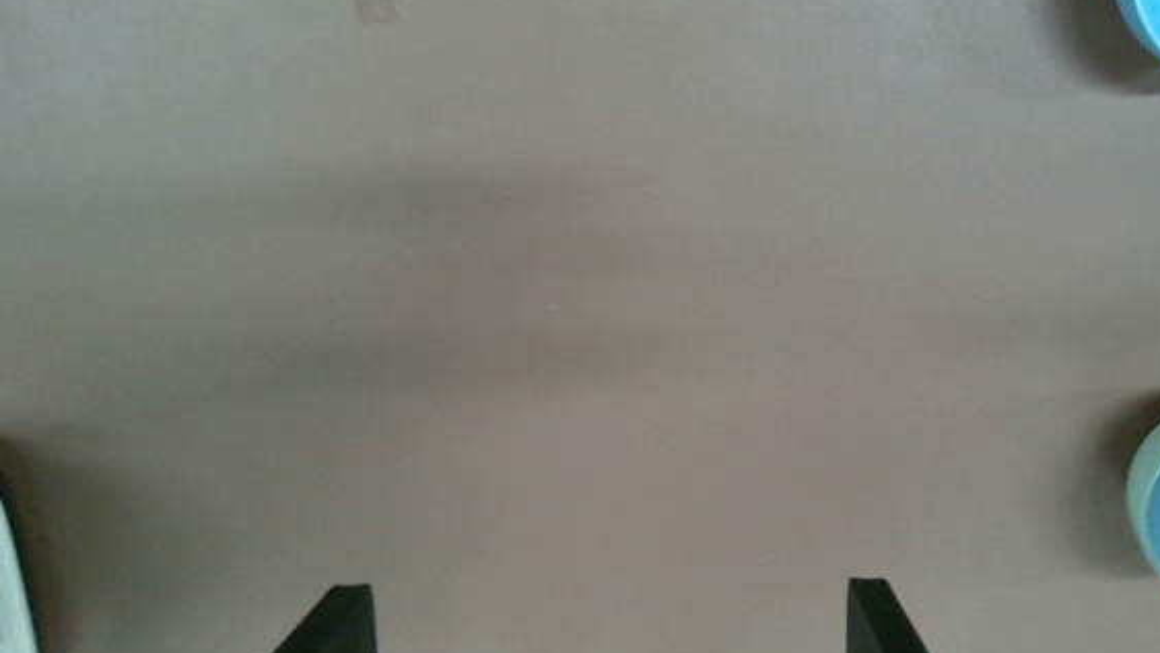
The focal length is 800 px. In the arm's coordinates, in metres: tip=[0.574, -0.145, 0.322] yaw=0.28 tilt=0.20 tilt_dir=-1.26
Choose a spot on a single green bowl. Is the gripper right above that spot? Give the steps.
Single green bowl: pixel (1140, 491)
Where the gripper would land: (643, 244)
Offset right in the image: about 0.299 m
Offset up in the image: about -0.153 m
Image right, in the arm's axes = (cos(yaw), sin(yaw)) = (cos(0.28), sin(0.28)) = (0.961, 0.276)
Image up, in the arm's axes = (-sin(yaw), cos(yaw)) = (-0.276, 0.961)
Move = offset right * image right + offset up * image up = 0.299 * (0.961, 0.276) + (-0.153) * (-0.276, 0.961) = (0.330, -0.065) m
Target = tip + move = (0.574, -0.145) + (0.330, -0.065) = (0.904, -0.210) m
Length of the move = sqrt(0.330^2 + (-0.065)^2) = 0.336 m
Lined up (within 0.02 m)? 0.336 >= 0.02, so no
